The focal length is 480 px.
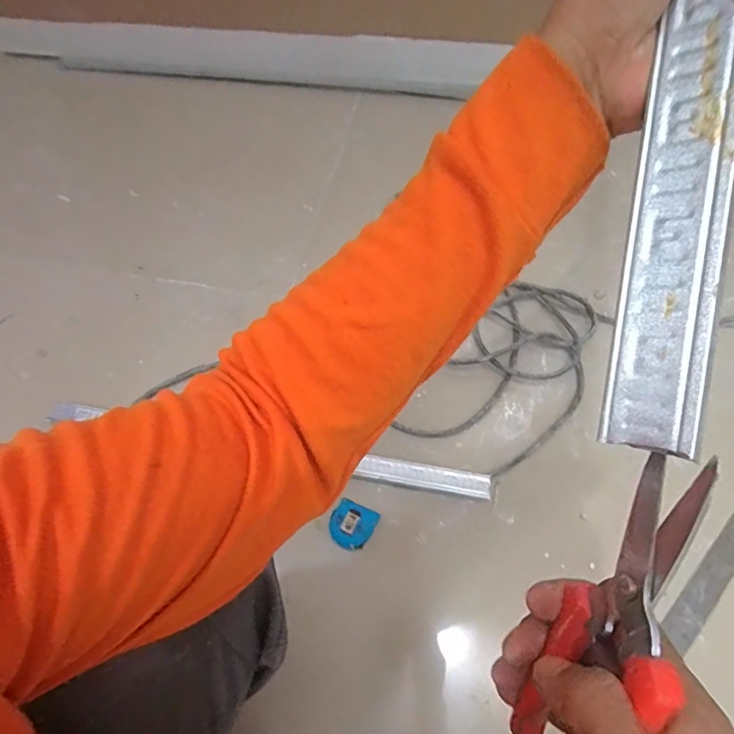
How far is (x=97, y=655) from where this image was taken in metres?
0.208

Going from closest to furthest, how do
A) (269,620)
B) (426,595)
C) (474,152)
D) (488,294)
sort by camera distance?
(474,152) → (488,294) → (269,620) → (426,595)

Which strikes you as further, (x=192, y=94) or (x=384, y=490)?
(x=192, y=94)

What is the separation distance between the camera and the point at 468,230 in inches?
9.22

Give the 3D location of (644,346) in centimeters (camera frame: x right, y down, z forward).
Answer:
(11.2, -0.8, 19.3)

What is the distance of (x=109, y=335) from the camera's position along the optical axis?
90.7 centimetres

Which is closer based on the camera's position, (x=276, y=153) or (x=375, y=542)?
(x=375, y=542)

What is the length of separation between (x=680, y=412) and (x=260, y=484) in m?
0.189

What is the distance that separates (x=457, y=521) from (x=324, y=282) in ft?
1.662

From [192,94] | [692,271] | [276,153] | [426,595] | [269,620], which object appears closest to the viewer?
[692,271]

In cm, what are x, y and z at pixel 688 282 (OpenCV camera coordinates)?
(12.4, -3.2, 18.5)

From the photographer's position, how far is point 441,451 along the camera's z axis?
2.376ft

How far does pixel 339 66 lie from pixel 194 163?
0.443m

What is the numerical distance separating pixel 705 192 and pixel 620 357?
0.069m

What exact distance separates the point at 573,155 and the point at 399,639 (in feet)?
2.020

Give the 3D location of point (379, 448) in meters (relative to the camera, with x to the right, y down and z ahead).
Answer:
(0.018, 0.122, 0.713)

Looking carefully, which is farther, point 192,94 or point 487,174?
point 192,94

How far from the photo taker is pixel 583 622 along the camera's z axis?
217 mm

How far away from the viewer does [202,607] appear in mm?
249

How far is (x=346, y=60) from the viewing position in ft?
3.491

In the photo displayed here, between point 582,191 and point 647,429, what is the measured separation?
0.420 feet

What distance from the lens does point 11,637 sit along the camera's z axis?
0.560 feet

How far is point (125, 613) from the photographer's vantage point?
0.204 meters
